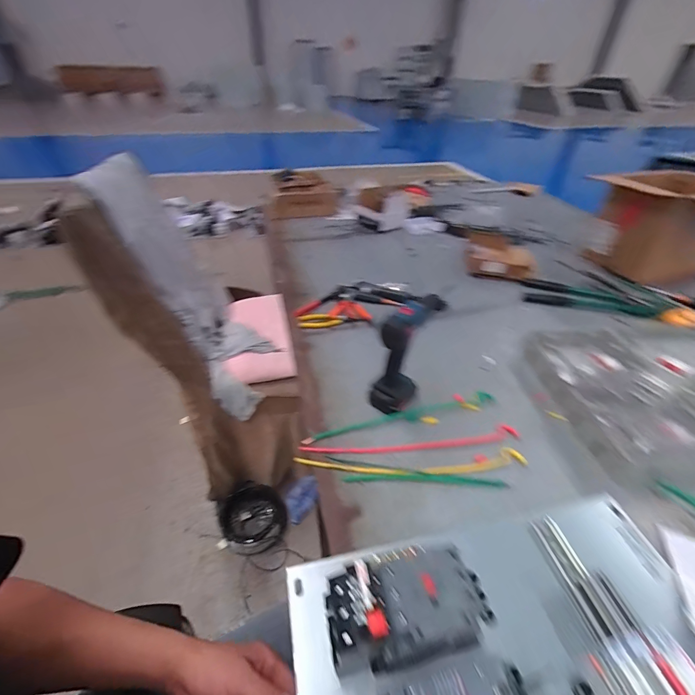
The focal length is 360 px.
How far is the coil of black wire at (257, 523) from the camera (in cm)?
111.8
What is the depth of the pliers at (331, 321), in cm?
92.4
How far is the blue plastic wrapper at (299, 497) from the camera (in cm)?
67.3
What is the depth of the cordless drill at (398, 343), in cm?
66.8
